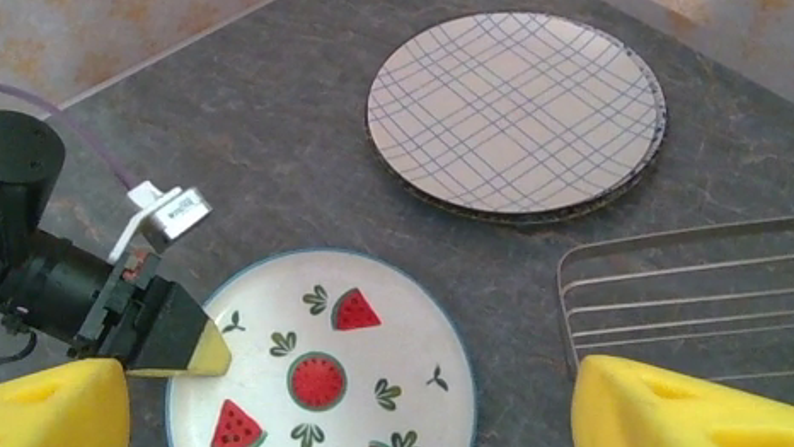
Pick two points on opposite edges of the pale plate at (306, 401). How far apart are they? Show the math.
Actual span ≈ 20.4 cm
Endpoints: (167, 401), (474, 401)
Span in the image = 474 - 167 = 307 px
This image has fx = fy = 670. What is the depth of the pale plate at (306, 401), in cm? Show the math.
Depth = focal length * actual span / span in the image = 670 * 20.4 / 307 = 44.5 cm
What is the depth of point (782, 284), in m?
0.488
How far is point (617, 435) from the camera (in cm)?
8.0
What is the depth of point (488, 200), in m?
0.541
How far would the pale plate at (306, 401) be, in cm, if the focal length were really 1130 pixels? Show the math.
Depth = focal length * actual span / span in the image = 1130 * 20.4 / 307 = 75.1 cm
